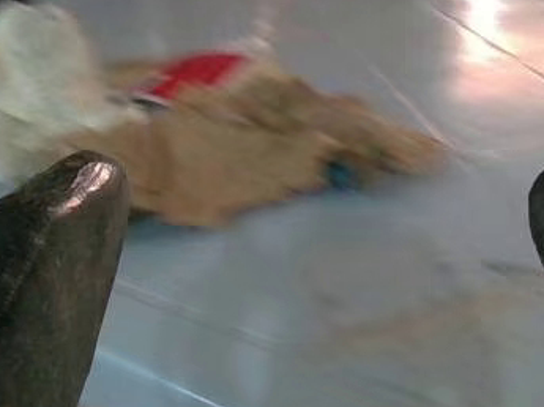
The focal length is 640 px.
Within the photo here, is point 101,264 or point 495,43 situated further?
point 495,43

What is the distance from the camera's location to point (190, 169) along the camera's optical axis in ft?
1.111

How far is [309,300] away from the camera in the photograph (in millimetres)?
271

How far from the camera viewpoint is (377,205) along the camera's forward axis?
1.070 feet

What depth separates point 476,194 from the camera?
329 mm

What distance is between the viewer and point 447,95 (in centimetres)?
44.7

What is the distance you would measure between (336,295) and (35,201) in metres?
0.203

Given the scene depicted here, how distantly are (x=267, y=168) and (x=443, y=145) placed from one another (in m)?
0.112

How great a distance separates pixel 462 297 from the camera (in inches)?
10.44

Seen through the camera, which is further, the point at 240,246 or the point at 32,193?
the point at 240,246

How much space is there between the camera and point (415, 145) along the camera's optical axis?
34.3 centimetres

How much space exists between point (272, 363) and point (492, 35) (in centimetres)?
42.9

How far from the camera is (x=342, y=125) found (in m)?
0.360

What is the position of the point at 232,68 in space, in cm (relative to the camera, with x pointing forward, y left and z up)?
(46.4, 2.9, 9.9)

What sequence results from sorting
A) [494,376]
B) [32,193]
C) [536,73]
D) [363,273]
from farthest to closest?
[536,73] > [363,273] > [494,376] > [32,193]

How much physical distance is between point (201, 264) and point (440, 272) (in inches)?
4.19

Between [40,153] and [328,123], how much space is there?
173 millimetres

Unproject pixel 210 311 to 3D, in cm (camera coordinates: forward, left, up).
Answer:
(26.9, 2.5, -4.4)

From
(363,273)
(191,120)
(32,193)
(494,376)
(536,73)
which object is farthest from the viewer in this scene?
(536,73)

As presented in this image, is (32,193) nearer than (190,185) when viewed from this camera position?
Yes

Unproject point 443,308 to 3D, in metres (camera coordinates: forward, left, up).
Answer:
(0.261, -0.069, -0.041)

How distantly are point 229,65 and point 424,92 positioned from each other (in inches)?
5.67

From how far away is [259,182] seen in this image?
335 millimetres
